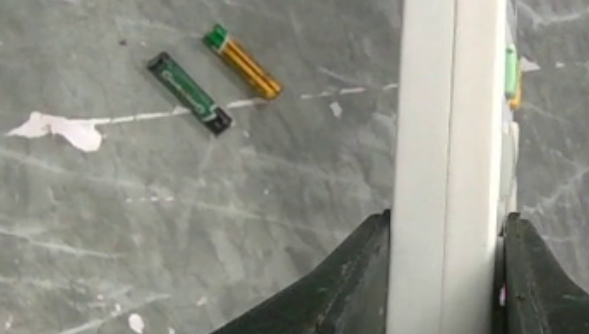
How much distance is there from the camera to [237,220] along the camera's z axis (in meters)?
0.359

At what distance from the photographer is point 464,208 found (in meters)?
0.126

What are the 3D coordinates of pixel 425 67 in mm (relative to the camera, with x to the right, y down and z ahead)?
(23, -18, 131)

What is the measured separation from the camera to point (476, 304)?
0.124 m

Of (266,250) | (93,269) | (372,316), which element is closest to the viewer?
(372,316)

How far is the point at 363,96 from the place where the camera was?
0.407 meters

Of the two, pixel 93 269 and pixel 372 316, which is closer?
pixel 372 316

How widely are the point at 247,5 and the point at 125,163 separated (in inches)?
3.85

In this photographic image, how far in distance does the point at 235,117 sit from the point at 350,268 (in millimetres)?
256

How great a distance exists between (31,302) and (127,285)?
0.035m

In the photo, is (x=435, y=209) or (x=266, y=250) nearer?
(x=435, y=209)

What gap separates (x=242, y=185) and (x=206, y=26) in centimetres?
7.6

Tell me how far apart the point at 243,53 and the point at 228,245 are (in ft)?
0.291

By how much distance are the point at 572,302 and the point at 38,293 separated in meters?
0.258

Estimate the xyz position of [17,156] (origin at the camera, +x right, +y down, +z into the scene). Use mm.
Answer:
(-102, -4, 315)

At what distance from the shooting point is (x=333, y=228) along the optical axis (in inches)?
15.20

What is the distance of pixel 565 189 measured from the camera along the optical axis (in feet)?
1.607

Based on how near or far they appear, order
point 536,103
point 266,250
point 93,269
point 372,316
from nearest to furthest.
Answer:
point 372,316 → point 93,269 → point 266,250 → point 536,103

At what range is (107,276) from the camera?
327 millimetres

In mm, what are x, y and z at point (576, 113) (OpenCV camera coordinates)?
(201, -38, 506)

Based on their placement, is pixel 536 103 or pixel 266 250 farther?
pixel 536 103

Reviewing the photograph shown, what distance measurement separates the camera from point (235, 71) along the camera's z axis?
36.5 centimetres

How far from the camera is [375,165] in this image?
405mm
